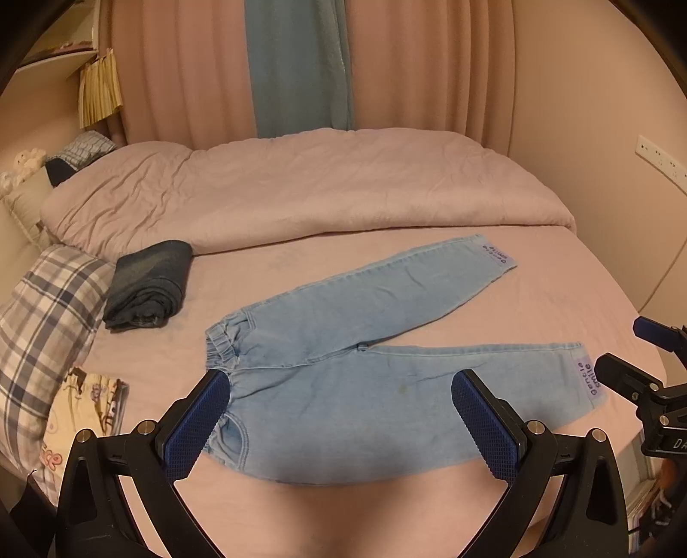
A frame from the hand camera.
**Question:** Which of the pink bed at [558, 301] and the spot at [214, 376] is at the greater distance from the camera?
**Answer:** pink bed at [558, 301]

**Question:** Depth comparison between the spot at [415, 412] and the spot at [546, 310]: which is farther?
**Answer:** spot at [546, 310]

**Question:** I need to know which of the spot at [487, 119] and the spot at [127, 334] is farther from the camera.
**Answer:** spot at [487, 119]

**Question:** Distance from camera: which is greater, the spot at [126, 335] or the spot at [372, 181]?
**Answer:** spot at [372, 181]

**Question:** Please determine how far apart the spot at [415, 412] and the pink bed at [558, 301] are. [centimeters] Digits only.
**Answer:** 41.4

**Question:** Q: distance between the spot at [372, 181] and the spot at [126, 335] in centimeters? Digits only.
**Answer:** 71.2

